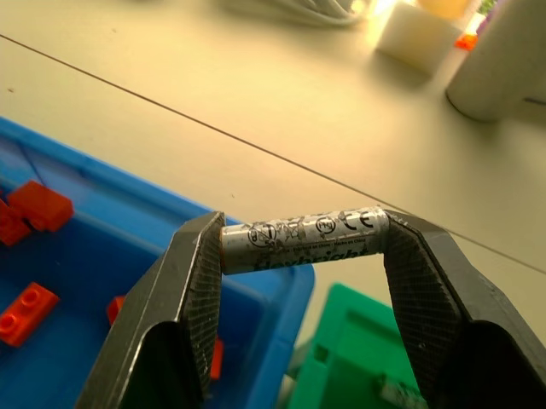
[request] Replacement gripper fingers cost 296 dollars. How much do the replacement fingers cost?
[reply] 296 dollars
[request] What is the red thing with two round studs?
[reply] A toy building brick
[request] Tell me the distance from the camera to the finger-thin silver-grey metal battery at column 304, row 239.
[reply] 3.6in
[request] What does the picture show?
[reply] A gripper is holding a silver battery over a light-coloured table with a blue bin and a green bin.
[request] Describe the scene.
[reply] A gripper with two dark fingers holds a silver cylindrical battery with printed markings above a pale tabletop. Below it are a blue bin with red toy bricks inside and a green bin with a small object in it. A pale cylindrical object and a white cable sit toward the back of the table.
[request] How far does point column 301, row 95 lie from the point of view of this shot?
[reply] 13.2in
